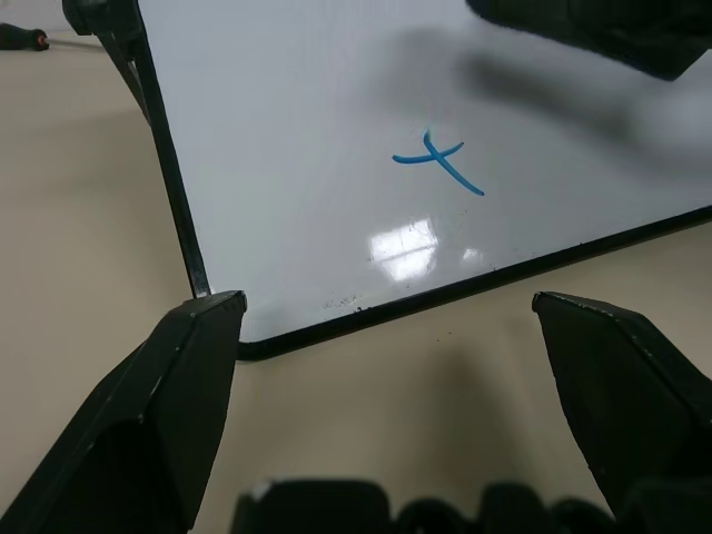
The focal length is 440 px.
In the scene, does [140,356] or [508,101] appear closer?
[140,356]

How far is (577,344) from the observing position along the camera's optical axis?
8.5 cm

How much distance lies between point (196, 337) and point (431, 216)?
8.7 centimetres

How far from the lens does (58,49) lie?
34.4 centimetres

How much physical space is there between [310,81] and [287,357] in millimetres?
87

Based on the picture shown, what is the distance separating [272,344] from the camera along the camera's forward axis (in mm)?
123

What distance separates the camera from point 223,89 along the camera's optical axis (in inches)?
5.33

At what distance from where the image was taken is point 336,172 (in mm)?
136

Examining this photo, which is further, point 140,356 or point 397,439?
point 397,439

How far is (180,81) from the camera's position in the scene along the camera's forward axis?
0.439 feet

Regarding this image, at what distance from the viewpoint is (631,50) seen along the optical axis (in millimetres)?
109

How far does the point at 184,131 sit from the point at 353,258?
64mm

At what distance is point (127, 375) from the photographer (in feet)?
0.208

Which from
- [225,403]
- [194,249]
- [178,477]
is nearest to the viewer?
[178,477]

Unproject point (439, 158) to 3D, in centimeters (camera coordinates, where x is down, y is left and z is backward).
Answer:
(-3.6, -2.7, -14.2)

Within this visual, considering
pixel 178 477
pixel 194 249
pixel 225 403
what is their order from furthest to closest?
1. pixel 194 249
2. pixel 225 403
3. pixel 178 477

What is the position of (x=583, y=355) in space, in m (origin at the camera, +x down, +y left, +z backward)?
(0.016, -0.043, -0.083)

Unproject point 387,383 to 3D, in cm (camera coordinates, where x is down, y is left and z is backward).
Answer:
(3.3, -0.9, -12.6)

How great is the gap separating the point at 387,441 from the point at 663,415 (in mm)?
66

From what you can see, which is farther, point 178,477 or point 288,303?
point 288,303

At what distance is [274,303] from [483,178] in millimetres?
78

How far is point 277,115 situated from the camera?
13.6cm

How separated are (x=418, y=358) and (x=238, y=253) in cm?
6.1
